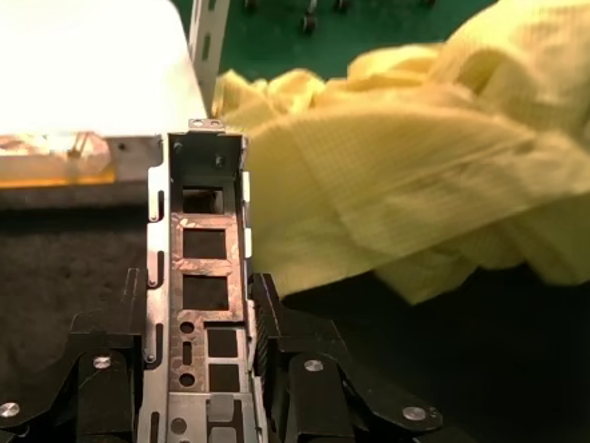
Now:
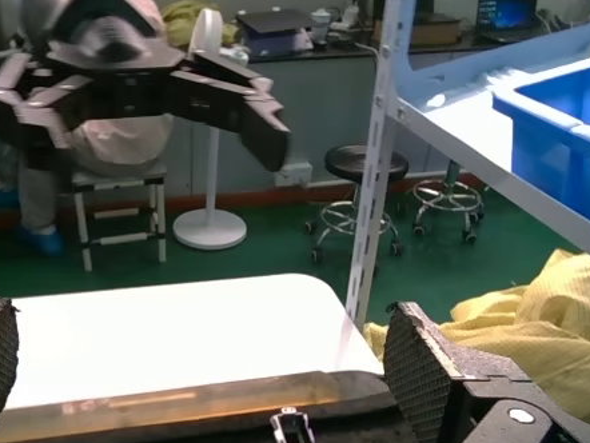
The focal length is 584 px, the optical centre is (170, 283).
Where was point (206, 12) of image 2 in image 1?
out of view
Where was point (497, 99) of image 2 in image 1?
out of view
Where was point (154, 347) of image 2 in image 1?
out of view
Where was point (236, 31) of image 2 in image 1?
out of view
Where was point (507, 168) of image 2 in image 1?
out of view
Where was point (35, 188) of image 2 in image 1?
out of view
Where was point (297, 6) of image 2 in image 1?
out of view
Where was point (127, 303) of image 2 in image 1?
out of view
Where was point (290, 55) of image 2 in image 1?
out of view
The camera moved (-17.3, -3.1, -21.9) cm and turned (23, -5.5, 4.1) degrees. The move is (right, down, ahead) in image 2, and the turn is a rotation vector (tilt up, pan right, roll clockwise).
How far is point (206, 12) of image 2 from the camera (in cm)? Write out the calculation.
In image 1: out of view, so can't triangulate
Depth by eye ≈ 204.4 cm
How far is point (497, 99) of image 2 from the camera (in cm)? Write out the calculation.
In image 1: out of view, so can't triangulate
Depth by eye ≈ 41.3 cm
